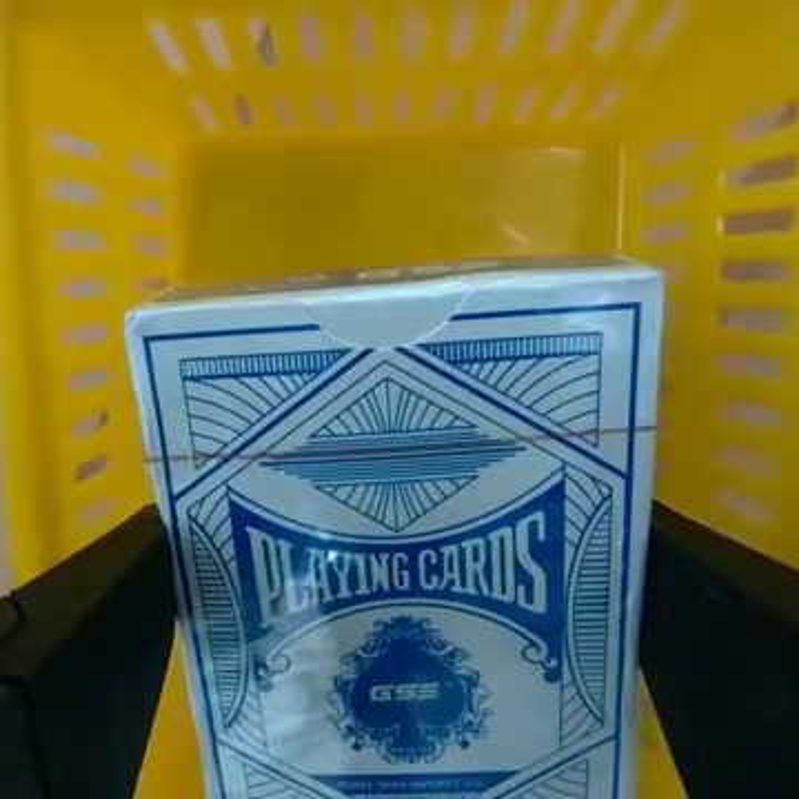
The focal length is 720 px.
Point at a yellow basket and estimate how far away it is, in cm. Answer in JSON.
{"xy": [223, 140], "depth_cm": 13.6}
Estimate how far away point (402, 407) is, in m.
0.09
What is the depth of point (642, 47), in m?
0.10
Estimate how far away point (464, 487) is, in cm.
8.7
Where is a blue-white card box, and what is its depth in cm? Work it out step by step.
Position in the image: (400, 411)
Opposite edges: (169, 528), (644, 528)
Apparent size = 644 − 169 = 475 px
True size ≈ 6.1 cm
Depth = focal length × true size ÷ apparent size = 720 × 6.1 ÷ 475 = 9.2 cm
